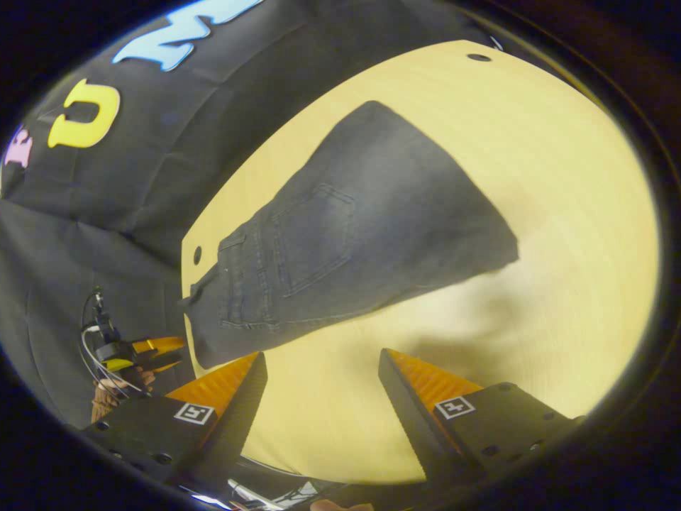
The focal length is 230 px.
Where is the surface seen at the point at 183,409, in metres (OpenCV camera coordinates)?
(-0.061, 0.070, 0.053)

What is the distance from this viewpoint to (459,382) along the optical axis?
0.09 m

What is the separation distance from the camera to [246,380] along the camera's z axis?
0.10 m

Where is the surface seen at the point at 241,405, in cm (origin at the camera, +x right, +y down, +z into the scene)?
(-4.8, 8.7, 8.3)

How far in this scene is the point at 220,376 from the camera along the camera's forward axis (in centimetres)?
9.6

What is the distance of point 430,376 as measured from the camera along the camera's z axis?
0.328 ft

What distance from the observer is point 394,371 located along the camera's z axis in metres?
0.11

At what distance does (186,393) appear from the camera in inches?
2.78

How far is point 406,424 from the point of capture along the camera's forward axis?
79mm

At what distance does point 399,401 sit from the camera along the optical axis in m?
0.10

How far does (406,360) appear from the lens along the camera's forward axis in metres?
0.12

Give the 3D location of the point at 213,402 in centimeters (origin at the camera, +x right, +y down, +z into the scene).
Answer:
(-5.5, 7.5, 6.9)
